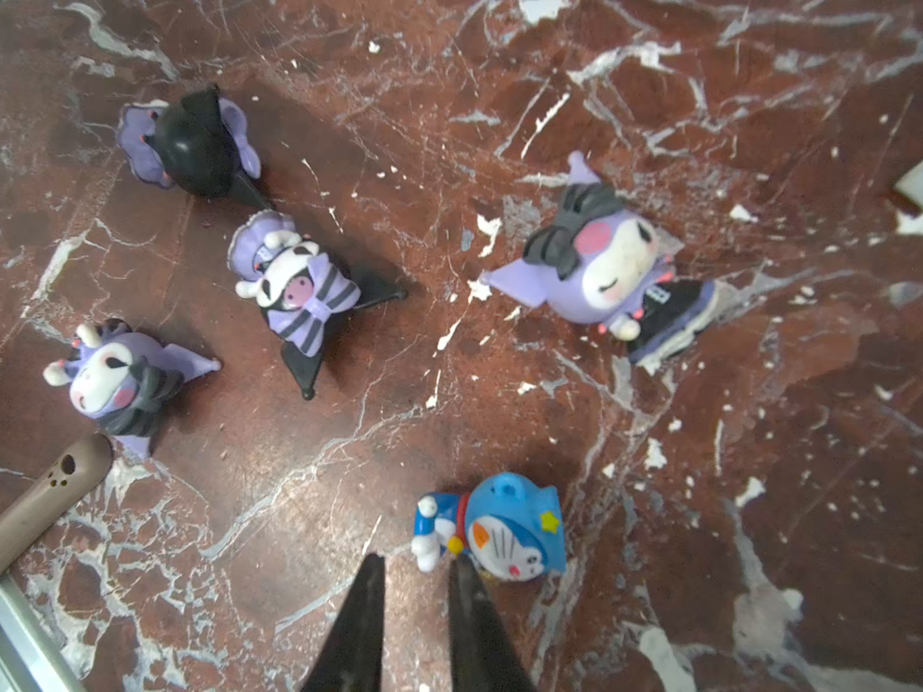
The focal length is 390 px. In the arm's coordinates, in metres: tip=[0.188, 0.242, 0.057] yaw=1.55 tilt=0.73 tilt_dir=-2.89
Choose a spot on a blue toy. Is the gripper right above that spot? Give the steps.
Blue toy: pixel (508, 533)
Going straight down, the gripper lands at: (431, 540)
Offset right in the picture ≈ 0.025 m
Offset up in the picture ≈ 0.005 m
Picture right, in the arm's axes = (cos(yaw), sin(yaw)) = (cos(1.55), sin(1.55)) = (0.021, 1.000)
Picture up, in the arm's axes = (-sin(yaw), cos(yaw)) = (-1.000, 0.021)
Move = offset right × picture right + offset up × picture up = 0.025 × (0.021, 1.000) + 0.005 × (-1.000, 0.021) = (-0.004, 0.025) m
Goal = tip + move = (0.188, 0.242) + (-0.004, 0.025) = (0.184, 0.267) m
Distance to move = √((-0.004)² + 0.025²) = 0.025 m
Lined up (within 0.02 m)? 0.025 ≥ 0.02, so no
